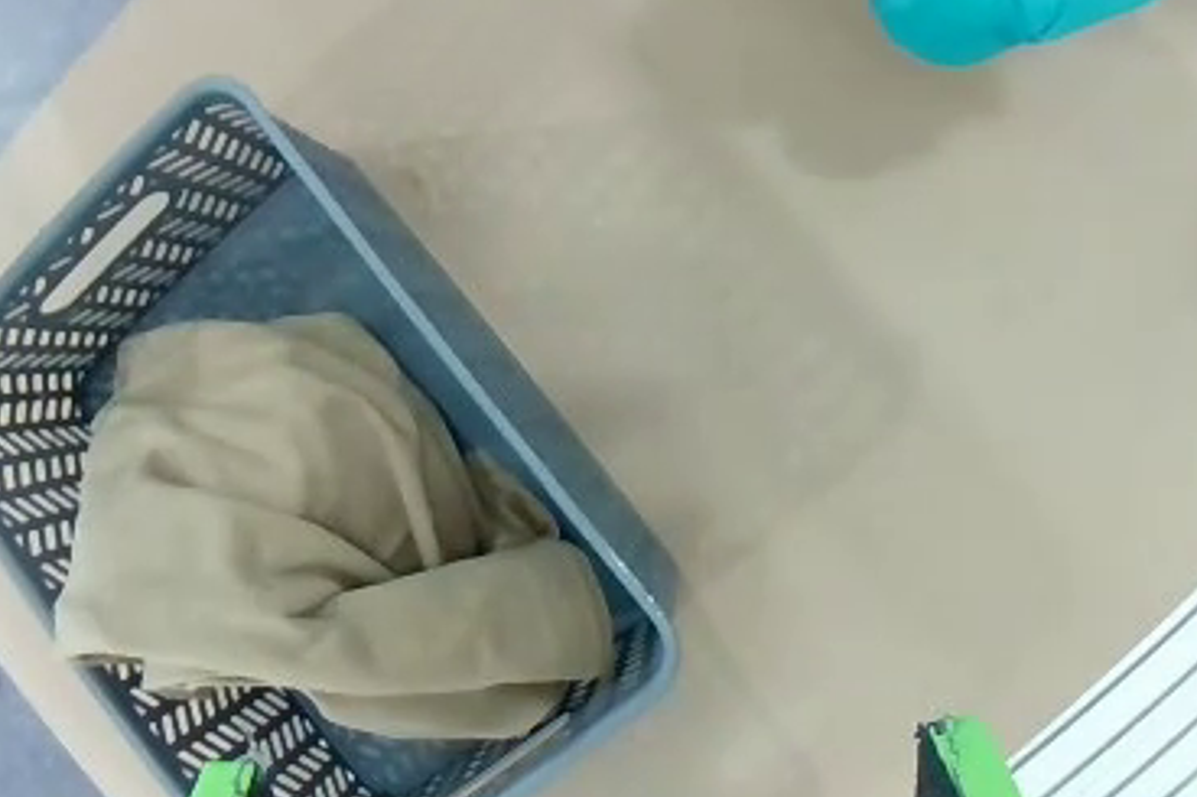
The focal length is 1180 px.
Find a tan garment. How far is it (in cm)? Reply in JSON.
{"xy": [291, 528], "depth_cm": 43.7}
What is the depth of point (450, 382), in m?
0.56
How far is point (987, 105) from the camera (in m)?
0.51
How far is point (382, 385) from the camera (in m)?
0.50
